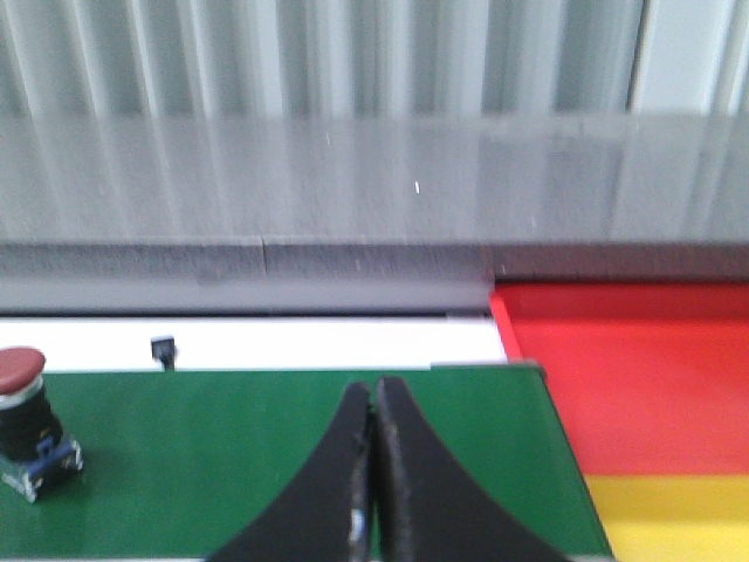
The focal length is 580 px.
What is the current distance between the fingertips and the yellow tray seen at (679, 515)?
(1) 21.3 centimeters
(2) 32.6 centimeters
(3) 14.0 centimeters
2
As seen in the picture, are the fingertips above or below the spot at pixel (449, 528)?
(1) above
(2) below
1
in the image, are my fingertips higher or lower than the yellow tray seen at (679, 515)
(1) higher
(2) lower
1
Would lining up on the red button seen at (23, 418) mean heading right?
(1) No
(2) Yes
1
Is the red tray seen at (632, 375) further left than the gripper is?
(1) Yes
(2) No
2
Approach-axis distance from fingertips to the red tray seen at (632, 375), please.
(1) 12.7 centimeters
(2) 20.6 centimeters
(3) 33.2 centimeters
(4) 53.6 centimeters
3
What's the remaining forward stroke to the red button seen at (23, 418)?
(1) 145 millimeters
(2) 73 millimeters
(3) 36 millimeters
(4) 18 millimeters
1
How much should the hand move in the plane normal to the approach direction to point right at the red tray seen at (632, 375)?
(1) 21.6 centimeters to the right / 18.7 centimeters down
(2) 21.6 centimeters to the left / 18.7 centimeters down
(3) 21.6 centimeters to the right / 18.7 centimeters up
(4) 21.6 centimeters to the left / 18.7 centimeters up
1
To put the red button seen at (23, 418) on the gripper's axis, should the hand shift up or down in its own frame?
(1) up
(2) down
2
